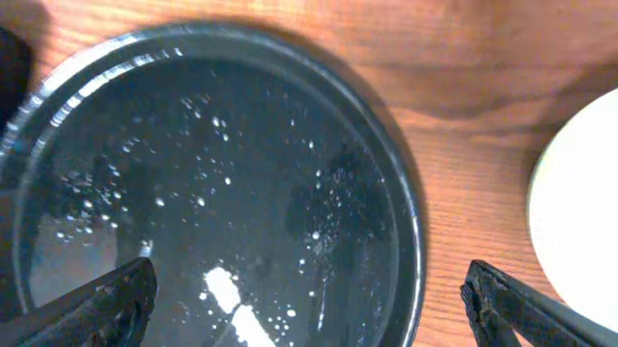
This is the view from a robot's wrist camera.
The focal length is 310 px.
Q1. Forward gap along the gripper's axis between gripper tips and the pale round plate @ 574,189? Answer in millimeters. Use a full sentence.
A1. The fingertips would come level with the pale round plate @ 574,189 after a forward move of 129 mm.

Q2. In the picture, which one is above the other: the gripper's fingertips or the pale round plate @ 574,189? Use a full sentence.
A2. In the picture, the pale round plate @ 574,189 is above the gripper's fingertips.

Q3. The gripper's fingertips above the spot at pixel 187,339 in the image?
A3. Yes.

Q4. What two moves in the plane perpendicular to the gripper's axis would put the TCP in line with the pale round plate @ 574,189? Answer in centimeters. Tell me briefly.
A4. It's 19.3 cm to the right and 3.3 cm down.

